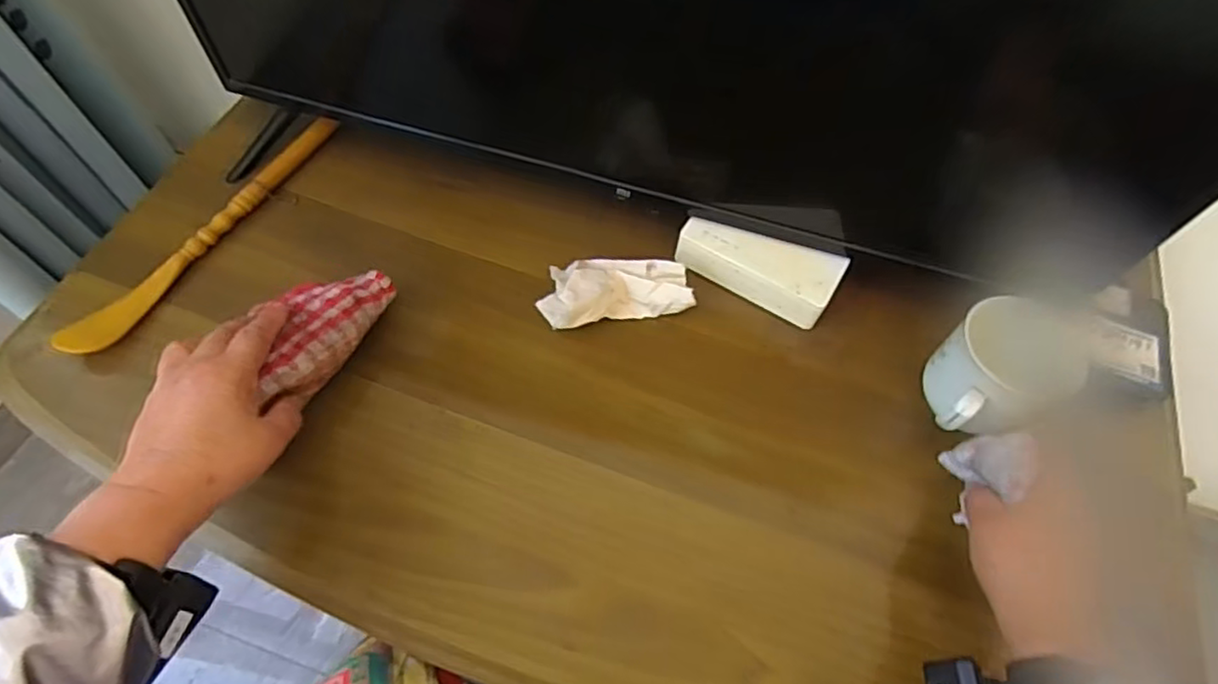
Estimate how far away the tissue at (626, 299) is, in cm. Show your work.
Opposite edges: (535, 303), (687, 282)
True size ≈ 12.4 cm
Size in the image = √((687 − 535)² + (303 − 282)²) = 153 px
Focal length ≈ 650 px
Depth = focal length × true size ÷ size in the image = 650 × 12.4 ÷ 153 = 52.7 cm
